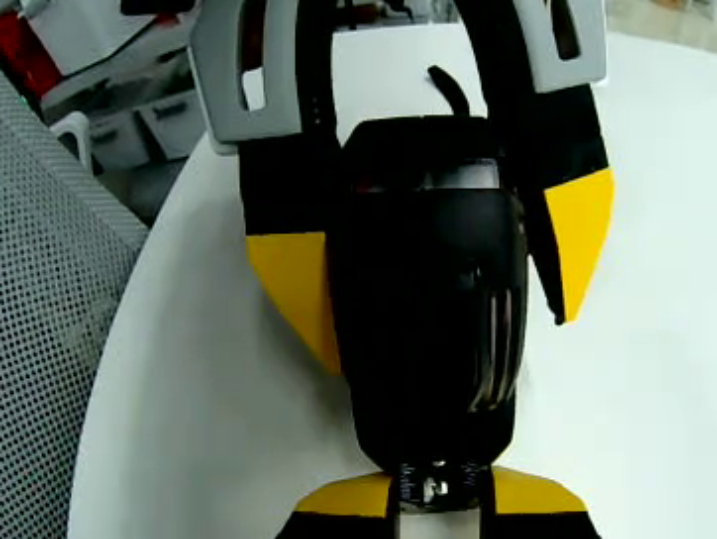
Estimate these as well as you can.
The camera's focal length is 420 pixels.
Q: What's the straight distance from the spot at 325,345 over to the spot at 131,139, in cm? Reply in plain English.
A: Roughly 161.0 cm in a straight line.
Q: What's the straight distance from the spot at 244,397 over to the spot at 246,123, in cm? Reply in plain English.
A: Roughly 10.6 cm in a straight line.
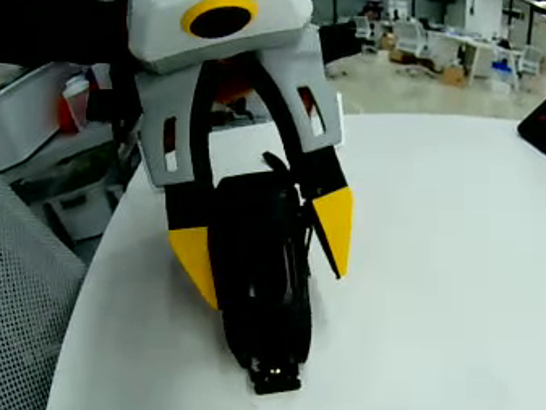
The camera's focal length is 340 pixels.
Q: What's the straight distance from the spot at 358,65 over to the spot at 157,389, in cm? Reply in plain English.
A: Roughly 450.0 cm in a straight line.
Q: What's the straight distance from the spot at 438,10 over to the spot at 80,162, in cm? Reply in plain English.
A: Roughly 536.4 cm in a straight line.
